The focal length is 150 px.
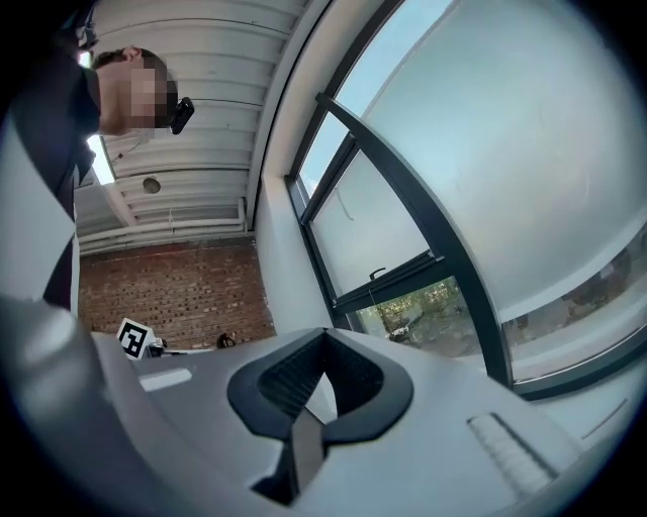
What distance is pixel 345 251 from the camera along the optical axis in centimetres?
104.3

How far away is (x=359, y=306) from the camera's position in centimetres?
88.3

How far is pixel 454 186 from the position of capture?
0.45 meters

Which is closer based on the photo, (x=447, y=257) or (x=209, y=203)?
(x=447, y=257)

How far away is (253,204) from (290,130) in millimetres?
1113

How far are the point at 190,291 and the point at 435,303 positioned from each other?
95.02 inches

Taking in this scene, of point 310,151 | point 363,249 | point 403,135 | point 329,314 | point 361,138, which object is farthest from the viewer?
point 310,151

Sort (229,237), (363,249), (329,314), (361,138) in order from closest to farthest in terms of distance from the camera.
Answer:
1. (361,138)
2. (363,249)
3. (329,314)
4. (229,237)

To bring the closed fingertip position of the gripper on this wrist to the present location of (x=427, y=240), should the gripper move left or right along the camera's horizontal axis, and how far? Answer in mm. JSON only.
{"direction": "right", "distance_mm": 389}

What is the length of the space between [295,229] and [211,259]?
1426 mm

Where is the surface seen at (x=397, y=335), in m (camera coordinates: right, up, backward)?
(0.416, -0.485, -0.784)

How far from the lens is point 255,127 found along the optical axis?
3.940 feet

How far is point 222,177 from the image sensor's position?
1542mm

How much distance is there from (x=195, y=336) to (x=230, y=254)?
1166 mm

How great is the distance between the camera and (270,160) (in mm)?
1342

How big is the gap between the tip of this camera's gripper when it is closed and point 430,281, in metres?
0.59

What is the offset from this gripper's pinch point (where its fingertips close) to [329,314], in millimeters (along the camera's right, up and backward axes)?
(24, -408, -989)

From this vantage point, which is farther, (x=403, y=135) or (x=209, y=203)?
(x=209, y=203)

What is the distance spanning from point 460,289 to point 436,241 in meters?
0.18

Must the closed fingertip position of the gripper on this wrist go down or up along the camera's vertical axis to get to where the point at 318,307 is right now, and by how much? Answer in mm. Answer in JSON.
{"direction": "down", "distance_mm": 349}

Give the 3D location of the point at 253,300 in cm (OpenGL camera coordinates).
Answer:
(-96.2, -61.9, -183.5)

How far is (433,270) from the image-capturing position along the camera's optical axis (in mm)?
511

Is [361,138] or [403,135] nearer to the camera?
[403,135]

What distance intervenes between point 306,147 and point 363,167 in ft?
2.74

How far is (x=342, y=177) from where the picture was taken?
3.191ft

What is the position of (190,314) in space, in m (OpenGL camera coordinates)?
(-1.648, -0.744, -1.407)

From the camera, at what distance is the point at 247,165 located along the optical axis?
1.55 m
